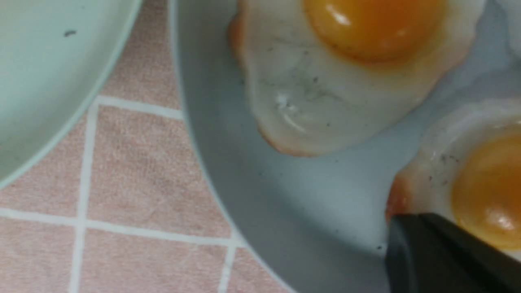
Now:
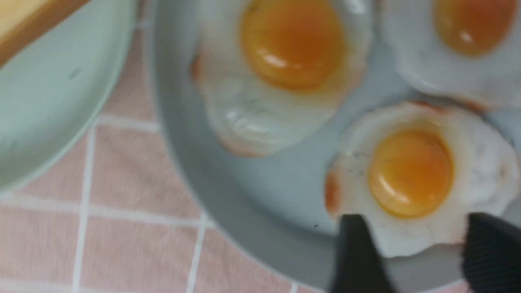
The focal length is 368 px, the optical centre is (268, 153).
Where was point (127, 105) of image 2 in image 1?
[139, 82]
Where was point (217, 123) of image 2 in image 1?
[260, 111]
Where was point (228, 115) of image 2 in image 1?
[277, 98]
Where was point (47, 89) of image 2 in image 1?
[29, 58]
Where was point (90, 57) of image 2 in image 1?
[88, 14]
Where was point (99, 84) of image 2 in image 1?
[99, 51]
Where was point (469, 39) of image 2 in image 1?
out of view
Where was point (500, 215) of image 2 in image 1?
out of view
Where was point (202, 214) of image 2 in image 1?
[231, 232]
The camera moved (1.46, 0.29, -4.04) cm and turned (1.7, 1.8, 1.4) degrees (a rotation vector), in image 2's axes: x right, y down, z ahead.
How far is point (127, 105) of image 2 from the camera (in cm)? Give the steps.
Match in image 1: (139, 82)
Lens distortion: small
With the camera's turn undone = (139, 82) rotated by (-1.7, -1.8, -1.4) degrees = (125, 96)
Parallax in y = 96 - 105 = -9 px, too small to triangulate
Estimated depth ≈ 14.7 cm
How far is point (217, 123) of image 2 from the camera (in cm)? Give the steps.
Match in image 1: (260, 111)
Lens distortion: small
With the camera's turn undone = (260, 111) rotated by (-1.7, -1.8, -1.4) degrees = (248, 122)
Parallax in x = 248 - 217 = 31 px
Pixels from centre = 248 - 268 = -20 px
Depth = (focal length * move right - pixels from centre * move ahead) / parallax = (368 * 1.46 - (-20) * (-4.04)) / 31 = (537.28 - 80.8) / 31 = 456.48 / 31 = 14.7 cm
